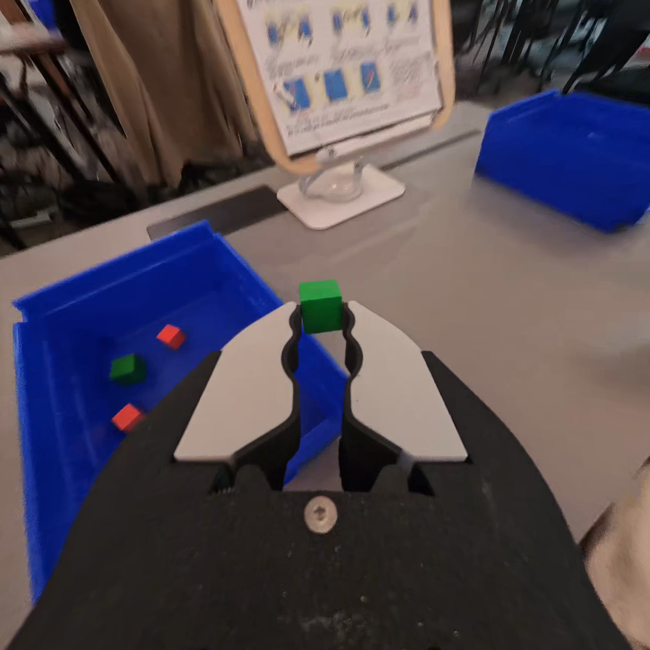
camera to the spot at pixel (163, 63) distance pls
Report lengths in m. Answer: about 1.206 metres
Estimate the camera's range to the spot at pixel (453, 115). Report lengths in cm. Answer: about 76.2 centimetres
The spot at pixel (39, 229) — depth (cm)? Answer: about 181.0 centimetres
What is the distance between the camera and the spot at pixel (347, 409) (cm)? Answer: about 7.3 centimetres
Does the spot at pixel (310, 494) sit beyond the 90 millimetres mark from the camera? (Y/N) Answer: N
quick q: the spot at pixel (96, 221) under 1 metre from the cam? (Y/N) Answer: N
